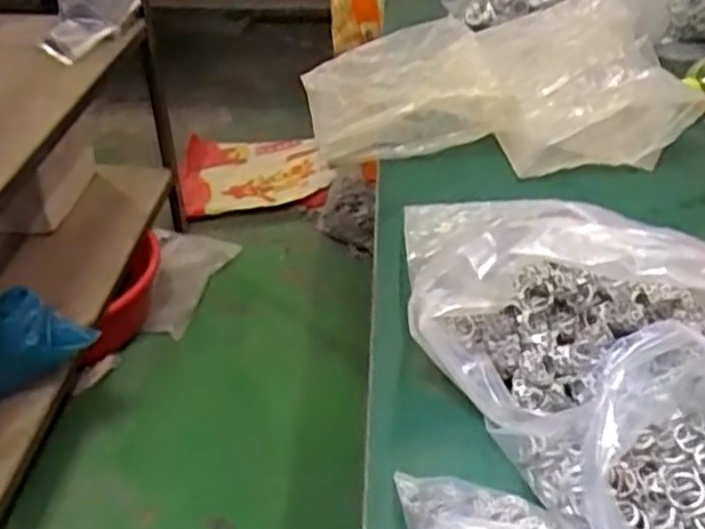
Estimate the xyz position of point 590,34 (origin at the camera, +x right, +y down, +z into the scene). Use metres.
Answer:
(0.290, -0.281, 0.956)

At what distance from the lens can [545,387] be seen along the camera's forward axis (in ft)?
1.805

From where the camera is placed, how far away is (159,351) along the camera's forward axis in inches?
62.63

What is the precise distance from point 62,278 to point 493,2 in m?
1.021

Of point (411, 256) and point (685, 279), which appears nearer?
point (685, 279)

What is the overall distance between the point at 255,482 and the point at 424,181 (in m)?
0.768

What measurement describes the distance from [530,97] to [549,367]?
0.418 metres

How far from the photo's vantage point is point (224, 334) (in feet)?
5.436

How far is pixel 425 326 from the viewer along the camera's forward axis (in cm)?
55.2

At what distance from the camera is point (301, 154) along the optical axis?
1.896 m

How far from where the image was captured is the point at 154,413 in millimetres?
1471

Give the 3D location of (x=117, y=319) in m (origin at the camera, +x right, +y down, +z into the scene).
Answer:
(-0.451, 0.105, 1.472)

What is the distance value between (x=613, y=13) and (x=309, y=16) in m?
1.431

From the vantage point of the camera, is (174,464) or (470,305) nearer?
(470,305)

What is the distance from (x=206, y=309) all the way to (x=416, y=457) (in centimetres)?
123.4

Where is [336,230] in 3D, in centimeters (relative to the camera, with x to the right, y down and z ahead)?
(-3.9, -8.1, 182.8)

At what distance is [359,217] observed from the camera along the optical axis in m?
1.766

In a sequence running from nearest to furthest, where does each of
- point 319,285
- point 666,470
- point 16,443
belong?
point 666,470 → point 16,443 → point 319,285

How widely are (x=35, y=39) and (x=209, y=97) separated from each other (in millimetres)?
859

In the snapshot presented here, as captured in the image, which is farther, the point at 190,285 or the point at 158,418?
the point at 190,285

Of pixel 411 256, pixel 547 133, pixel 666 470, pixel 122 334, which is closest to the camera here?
pixel 666 470

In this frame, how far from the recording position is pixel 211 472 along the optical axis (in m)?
1.389

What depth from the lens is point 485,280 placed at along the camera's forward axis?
1.727 feet
